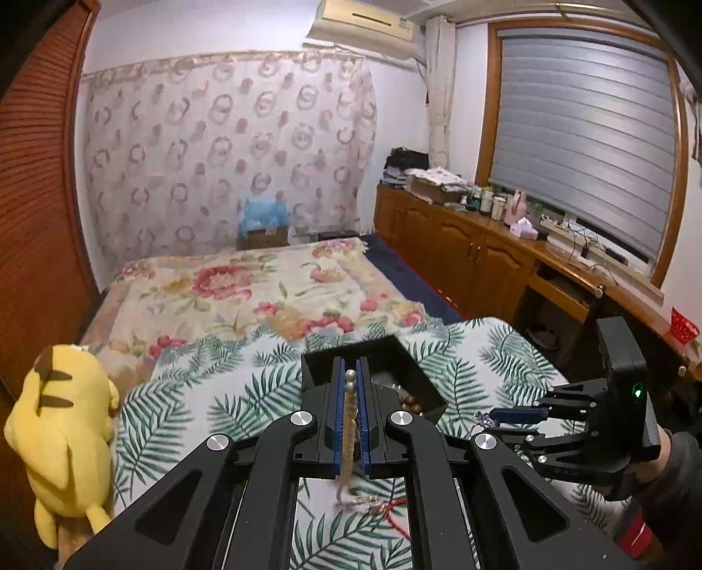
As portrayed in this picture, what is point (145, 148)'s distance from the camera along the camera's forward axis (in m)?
1.236

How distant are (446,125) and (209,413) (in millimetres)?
2337

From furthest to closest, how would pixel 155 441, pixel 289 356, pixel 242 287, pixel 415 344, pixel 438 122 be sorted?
pixel 438 122 > pixel 242 287 > pixel 289 356 > pixel 415 344 > pixel 155 441

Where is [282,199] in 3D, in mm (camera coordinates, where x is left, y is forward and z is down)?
(523, 1948, -770)

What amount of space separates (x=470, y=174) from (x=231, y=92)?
1.872m

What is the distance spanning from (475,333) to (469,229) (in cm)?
121.8

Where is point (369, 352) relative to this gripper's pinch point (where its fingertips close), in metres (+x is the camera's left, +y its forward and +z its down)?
(-0.025, 0.215, 0.035)

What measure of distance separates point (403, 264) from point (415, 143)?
1467 mm

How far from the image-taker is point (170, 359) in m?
0.641

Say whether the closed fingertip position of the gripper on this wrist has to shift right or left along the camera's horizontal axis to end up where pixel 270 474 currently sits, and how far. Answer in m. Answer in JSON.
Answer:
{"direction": "left", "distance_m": 0.020}

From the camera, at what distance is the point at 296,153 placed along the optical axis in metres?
1.794

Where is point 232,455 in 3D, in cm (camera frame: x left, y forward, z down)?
(3.4, 6.4, 4.6)

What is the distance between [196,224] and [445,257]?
1785mm

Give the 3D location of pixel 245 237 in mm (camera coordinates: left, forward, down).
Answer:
(750, 1790, -437)

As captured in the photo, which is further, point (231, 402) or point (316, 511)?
point (231, 402)

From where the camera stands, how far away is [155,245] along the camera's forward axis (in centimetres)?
162.6

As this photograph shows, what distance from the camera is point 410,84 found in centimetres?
177.3

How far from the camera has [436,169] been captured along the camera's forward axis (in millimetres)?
1820

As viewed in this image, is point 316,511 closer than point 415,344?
Yes

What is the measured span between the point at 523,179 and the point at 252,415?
1997 mm

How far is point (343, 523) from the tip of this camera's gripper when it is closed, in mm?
191

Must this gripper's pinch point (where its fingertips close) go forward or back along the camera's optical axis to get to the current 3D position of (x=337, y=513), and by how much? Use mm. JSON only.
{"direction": "forward", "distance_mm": 71}

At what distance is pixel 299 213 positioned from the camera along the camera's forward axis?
2.050m

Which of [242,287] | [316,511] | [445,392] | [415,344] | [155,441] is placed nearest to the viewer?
[316,511]

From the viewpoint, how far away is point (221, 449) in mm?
62

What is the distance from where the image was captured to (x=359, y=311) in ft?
3.186

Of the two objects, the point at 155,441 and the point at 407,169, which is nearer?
the point at 155,441
